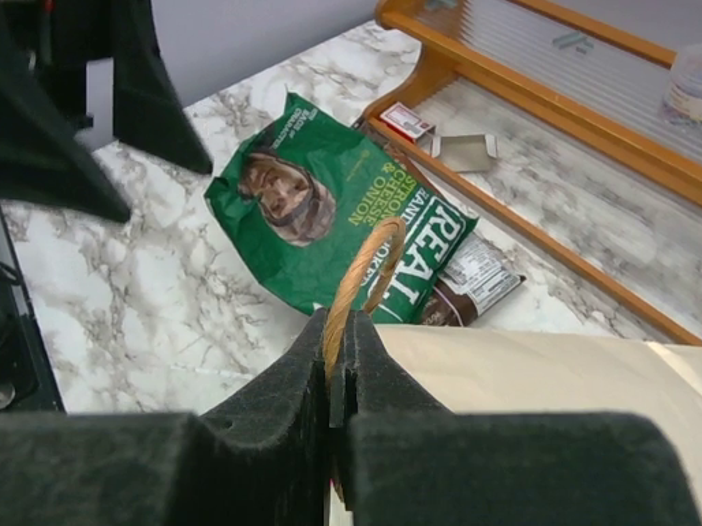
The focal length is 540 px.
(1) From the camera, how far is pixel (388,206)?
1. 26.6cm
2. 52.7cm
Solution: 2. 52.7cm
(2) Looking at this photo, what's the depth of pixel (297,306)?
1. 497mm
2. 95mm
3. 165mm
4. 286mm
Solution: 1. 497mm
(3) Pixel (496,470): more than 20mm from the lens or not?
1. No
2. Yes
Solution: 2. Yes
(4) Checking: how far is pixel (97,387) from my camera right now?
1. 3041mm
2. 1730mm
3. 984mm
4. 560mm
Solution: 4. 560mm
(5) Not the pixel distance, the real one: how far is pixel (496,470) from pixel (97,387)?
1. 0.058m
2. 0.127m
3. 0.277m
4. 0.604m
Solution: 4. 0.604m
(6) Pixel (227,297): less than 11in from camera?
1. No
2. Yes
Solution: 1. No
